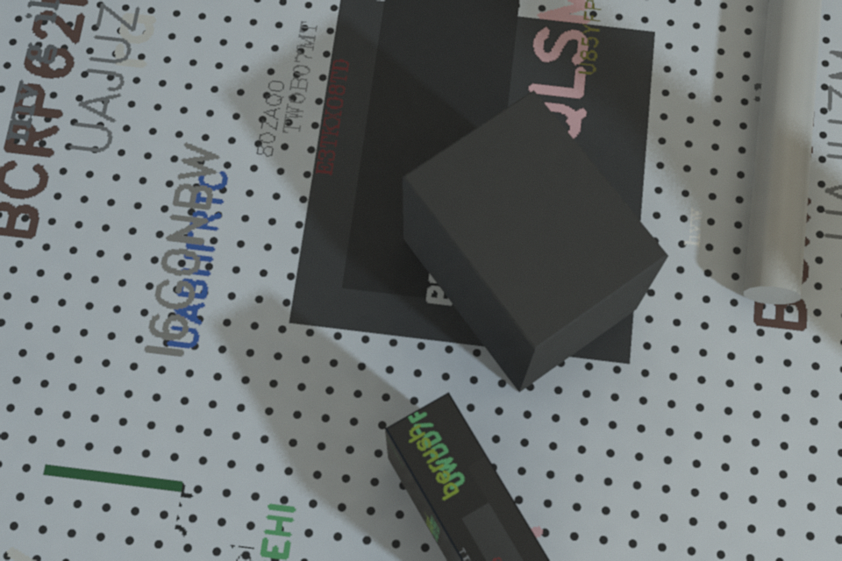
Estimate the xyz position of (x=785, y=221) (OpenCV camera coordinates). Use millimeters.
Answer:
(161, -26, 567)

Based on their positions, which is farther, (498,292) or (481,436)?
(481,436)

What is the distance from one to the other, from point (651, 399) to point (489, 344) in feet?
0.251

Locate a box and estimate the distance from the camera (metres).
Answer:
(528, 239), 0.508 metres

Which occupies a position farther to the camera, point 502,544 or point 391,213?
point 391,213

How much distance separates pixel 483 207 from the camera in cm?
51.2

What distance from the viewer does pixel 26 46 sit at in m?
0.618

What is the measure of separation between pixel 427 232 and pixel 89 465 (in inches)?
7.06

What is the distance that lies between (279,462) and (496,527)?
120 mm

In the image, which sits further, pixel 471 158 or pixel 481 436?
pixel 481 436

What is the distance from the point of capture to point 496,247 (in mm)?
507

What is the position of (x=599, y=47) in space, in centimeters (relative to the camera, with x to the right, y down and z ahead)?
(8.6, -11.2, 62.0)

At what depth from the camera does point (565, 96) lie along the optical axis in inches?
24.11

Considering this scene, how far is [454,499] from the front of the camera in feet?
1.587

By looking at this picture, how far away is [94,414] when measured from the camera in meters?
0.565

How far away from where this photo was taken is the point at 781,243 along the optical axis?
1.850 feet

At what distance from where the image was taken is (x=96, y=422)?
0.564 m

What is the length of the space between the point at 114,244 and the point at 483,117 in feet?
0.597
